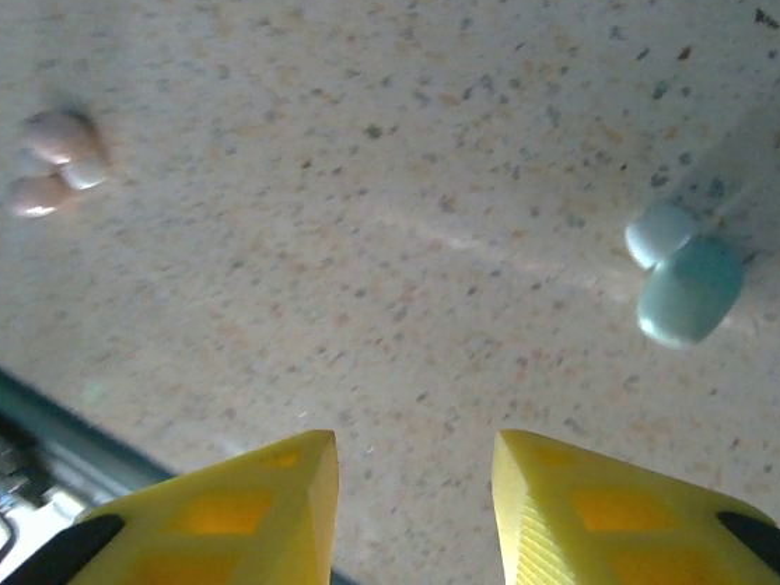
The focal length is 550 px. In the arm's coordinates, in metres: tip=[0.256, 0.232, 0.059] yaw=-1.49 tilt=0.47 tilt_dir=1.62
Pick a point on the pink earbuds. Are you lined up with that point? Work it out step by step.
Pink earbuds: at (55, 163)
Where the gripper would land: (506, 318)
Offset right in the picture ≈ -0.150 m
Offset up in the picture ≈ 0.024 m
Picture right, in the arm's axes = (cos(yaw), sin(yaw)) = (cos(-1.49), sin(-1.49)) = (0.081, -0.997)
Picture up, in the arm's axes = (-sin(yaw), cos(yaw)) = (0.997, 0.081)
Move = offset right × picture right + offset up × picture up = -0.150 × (0.081, -0.997) + 0.024 × (0.997, 0.081) = (0.012, 0.151) m
Target = tip + move = (0.256, 0.232) + (0.012, 0.151) = (0.268, 0.383) m
Distance to move = √(0.012² + 0.151²) = 0.151 m
Lined up (within 0.02 m)? 0.151 ≥ 0.02, so no
